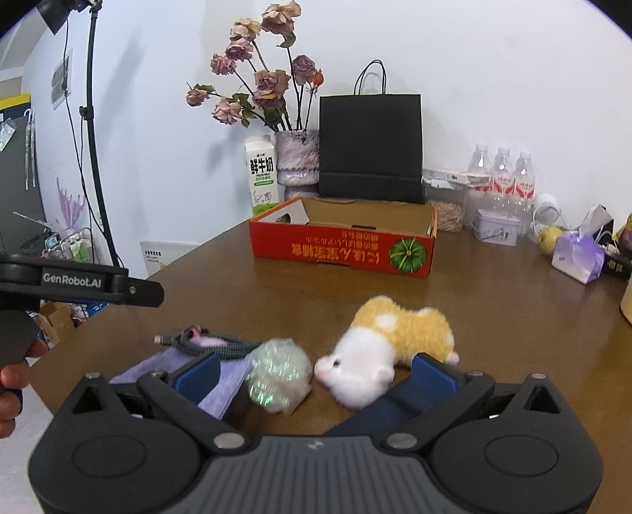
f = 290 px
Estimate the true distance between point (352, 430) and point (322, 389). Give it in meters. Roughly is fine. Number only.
0.08
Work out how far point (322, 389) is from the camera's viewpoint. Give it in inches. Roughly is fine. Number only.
10
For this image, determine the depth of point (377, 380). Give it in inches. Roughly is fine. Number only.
9
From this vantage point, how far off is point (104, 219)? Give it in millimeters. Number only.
731
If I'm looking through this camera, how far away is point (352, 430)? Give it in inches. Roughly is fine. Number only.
7
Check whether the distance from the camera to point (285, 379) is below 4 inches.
no
